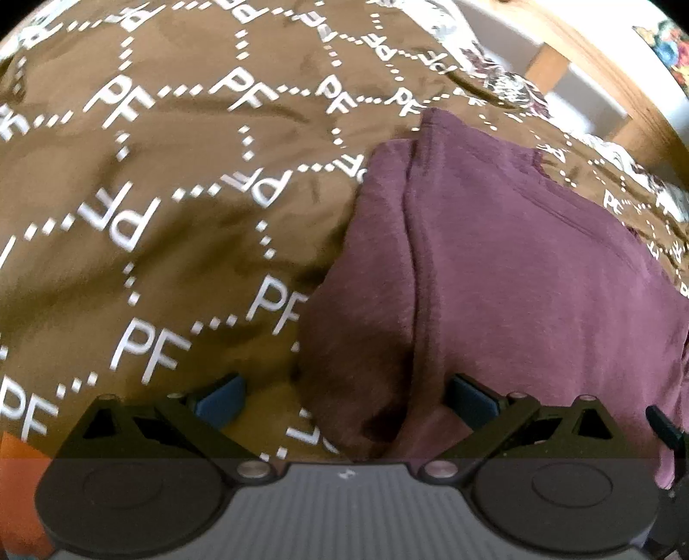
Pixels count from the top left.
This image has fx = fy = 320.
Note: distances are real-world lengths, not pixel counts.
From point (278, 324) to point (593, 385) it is 211 mm.
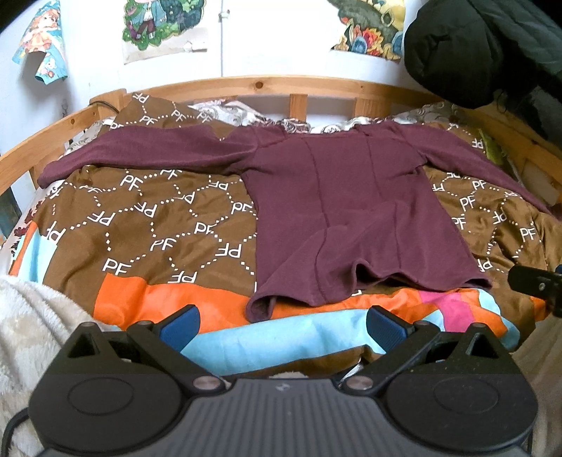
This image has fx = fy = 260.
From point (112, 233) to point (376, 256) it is 335 mm.
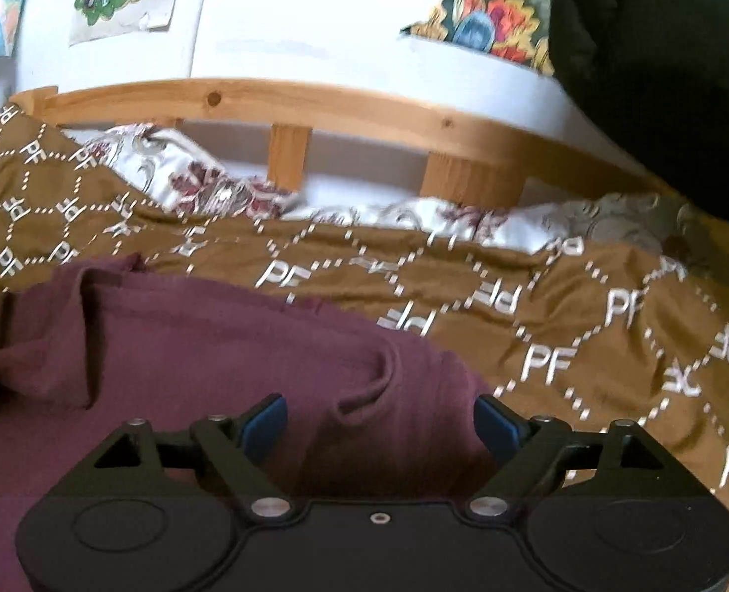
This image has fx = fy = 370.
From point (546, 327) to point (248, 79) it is 410 mm.
